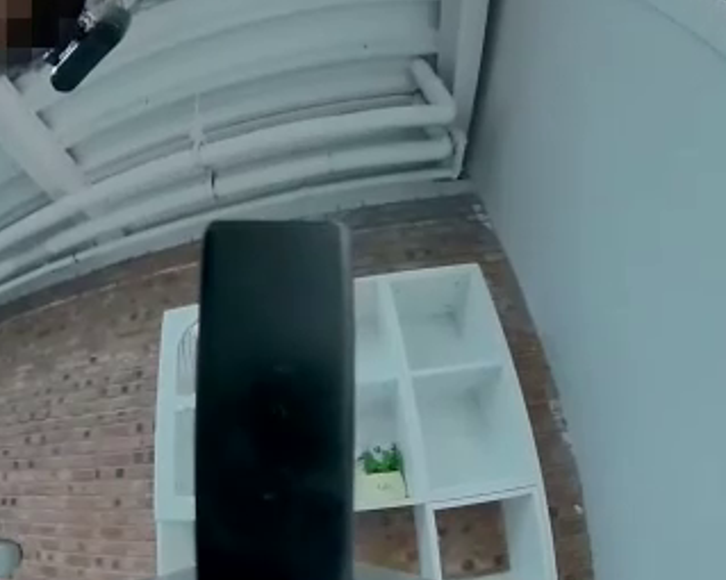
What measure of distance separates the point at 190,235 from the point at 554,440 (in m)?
1.79

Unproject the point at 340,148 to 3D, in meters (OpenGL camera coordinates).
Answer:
(-0.082, 0.598, -1.484)

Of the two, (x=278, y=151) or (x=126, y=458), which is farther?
(x=278, y=151)

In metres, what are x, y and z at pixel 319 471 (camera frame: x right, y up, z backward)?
(-0.007, -0.034, -0.058)

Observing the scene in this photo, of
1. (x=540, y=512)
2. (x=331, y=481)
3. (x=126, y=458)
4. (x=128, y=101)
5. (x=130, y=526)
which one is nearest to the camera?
(x=331, y=481)

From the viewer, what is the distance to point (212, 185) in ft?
4.51

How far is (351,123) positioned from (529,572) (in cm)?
150.3

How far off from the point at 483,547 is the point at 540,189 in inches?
46.82

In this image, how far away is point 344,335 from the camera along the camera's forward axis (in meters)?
0.07

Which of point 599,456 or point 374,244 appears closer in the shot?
point 599,456

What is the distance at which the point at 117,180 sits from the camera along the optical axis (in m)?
1.24

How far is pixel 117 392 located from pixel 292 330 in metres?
1.54

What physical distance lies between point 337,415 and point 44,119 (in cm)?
207.2

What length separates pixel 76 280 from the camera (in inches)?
60.31

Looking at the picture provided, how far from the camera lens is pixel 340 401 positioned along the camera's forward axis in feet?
0.21

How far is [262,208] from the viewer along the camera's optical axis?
5.278 ft

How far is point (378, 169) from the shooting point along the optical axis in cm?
156.7

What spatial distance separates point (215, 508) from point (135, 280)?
5.918 feet

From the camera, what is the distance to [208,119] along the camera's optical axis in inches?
58.14

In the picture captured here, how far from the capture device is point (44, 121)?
1.22 m

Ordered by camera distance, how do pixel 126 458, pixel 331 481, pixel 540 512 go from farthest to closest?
1. pixel 126 458
2. pixel 540 512
3. pixel 331 481

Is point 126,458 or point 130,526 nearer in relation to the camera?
point 130,526

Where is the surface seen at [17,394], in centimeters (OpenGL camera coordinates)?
(-174.0, -41.5, -115.3)
